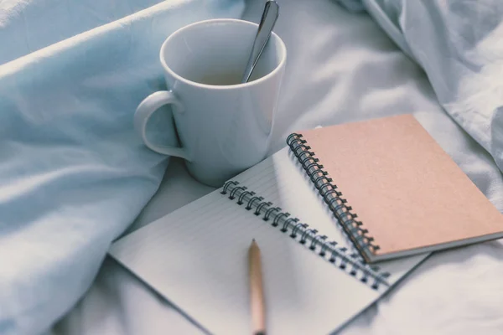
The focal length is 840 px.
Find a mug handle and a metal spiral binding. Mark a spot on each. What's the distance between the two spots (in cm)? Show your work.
Mug handle: at (149, 111), depth ~ 55.7 cm
Metal spiral binding: at (304, 234), depth ~ 55.1 cm
Difference in the image plane ~ 13.1 cm
Depth difference = 55.7 - 55.1 = 0.6 cm
Distance = sqrt(difference in the image plane**2 + depth difference**2) = sqrt(13.1**2 + 0.6**2) = 13.1 cm
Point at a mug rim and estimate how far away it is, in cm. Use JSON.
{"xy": [218, 85], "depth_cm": 59.4}
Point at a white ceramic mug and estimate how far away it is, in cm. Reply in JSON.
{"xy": [216, 97], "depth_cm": 54.1}
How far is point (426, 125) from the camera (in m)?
0.641
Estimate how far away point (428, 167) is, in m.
0.594
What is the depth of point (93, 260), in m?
0.524
